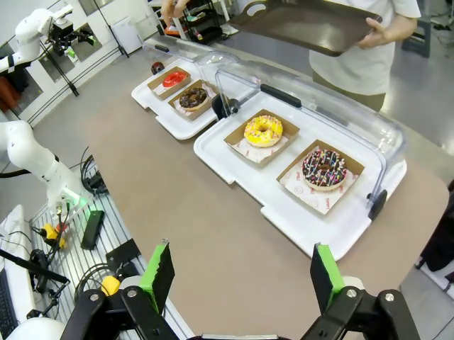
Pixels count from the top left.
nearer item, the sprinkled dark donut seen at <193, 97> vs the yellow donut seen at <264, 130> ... the yellow donut
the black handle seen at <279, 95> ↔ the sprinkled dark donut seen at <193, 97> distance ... 16.5 inches
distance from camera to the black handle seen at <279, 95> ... 16.5 inches
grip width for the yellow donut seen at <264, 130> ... 3.6 inches
